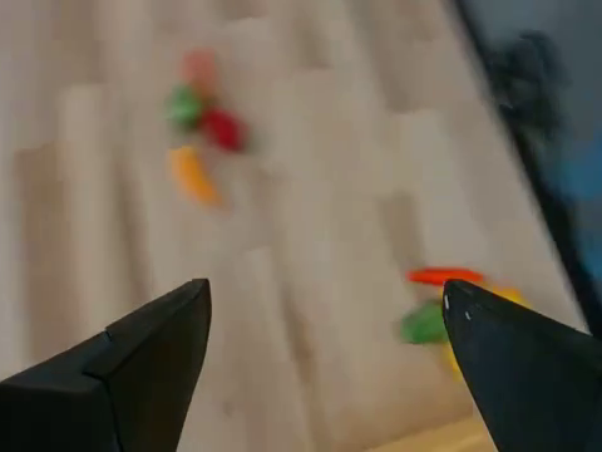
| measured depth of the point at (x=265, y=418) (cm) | 27.4 |
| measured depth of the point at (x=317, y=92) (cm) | 35.1 |
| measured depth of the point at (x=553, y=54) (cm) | 40.1 |
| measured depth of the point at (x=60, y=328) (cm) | 27.6 |
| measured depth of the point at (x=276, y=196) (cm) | 32.0 |
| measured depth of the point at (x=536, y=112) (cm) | 36.2 |
